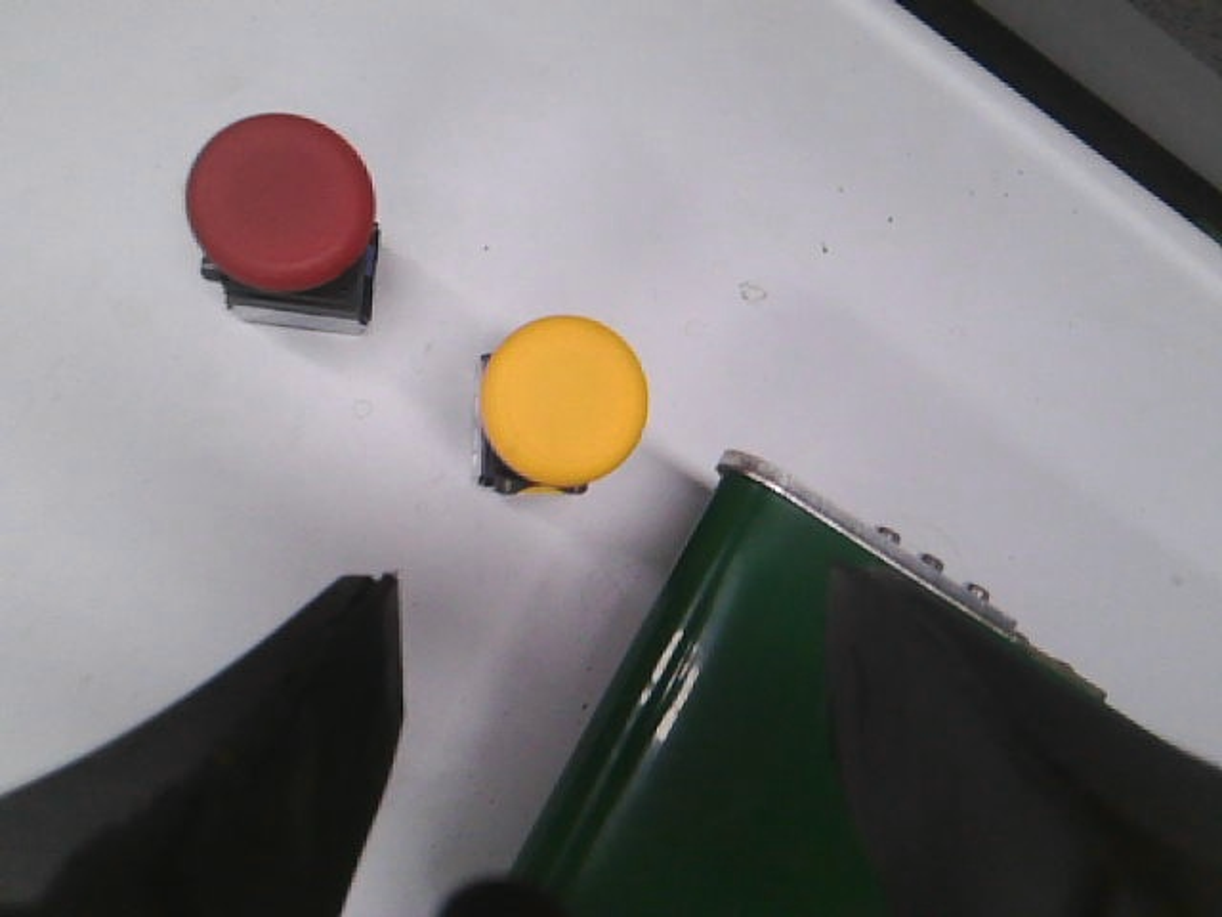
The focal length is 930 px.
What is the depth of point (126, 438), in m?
0.257
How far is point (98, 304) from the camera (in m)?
0.259
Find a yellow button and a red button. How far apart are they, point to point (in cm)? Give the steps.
Yellow button: at (566, 390), depth ≈ 21.0 cm
Red button: at (277, 186), depth ≈ 20.1 cm
Difference in the image plane ≈ 7.5 cm
Depth difference = 21.0 − 20.1 = 0.9 cm
Total distance = √(difference in the image plane² + depth difference²) = √(7.5² + 0.9²) = 7.6 cm
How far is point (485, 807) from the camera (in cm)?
26.8
